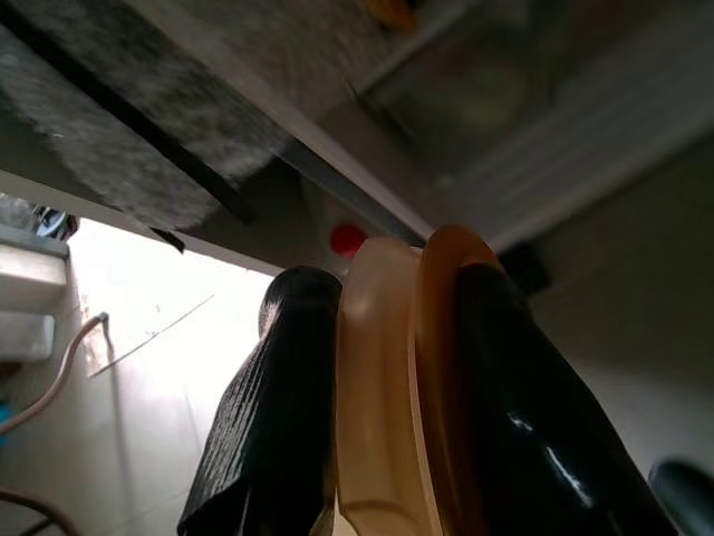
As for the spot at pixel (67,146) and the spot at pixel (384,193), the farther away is the spot at pixel (384,193).
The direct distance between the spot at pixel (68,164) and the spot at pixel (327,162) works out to 162 mm.
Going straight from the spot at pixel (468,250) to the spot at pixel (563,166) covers 588 mm.
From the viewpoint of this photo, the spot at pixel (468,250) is 102 mm away.
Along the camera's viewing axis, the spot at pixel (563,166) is 617 mm out.
